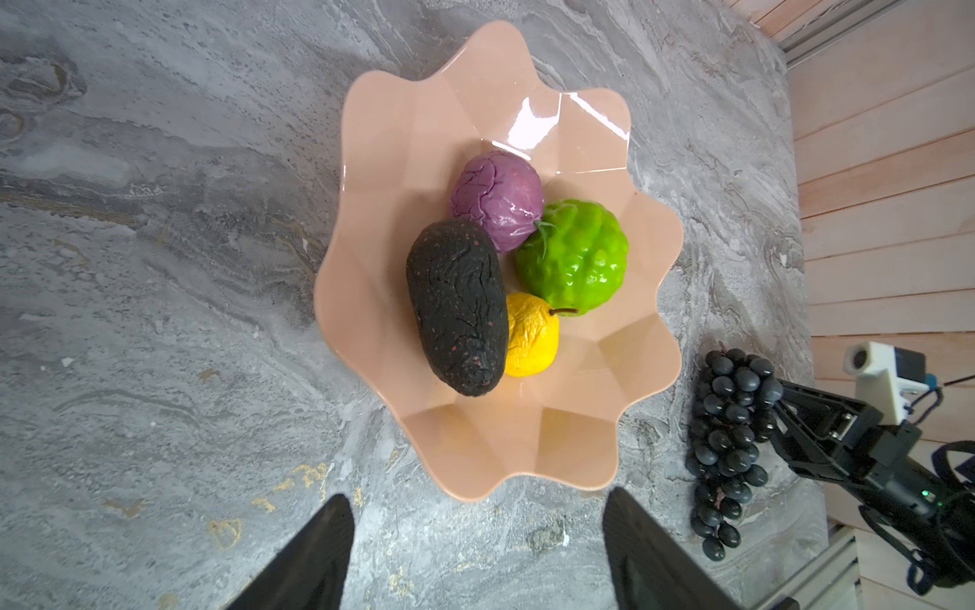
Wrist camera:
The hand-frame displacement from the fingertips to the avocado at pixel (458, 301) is 0.3 inches to the left, 0.7 inches up and 3.7 inches forward.
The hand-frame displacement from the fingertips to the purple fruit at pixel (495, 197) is 0.5 inches to the right, 2.2 inches up and 5.6 inches forward.
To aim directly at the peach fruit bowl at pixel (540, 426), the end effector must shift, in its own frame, down.
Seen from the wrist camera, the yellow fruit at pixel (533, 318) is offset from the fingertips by 1.4 inches to the right.
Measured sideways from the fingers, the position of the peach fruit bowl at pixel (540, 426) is 1.7 inches to the right.
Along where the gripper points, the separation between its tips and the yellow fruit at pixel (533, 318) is 4.6 inches.
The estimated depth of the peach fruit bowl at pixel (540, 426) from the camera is 8.9 inches.
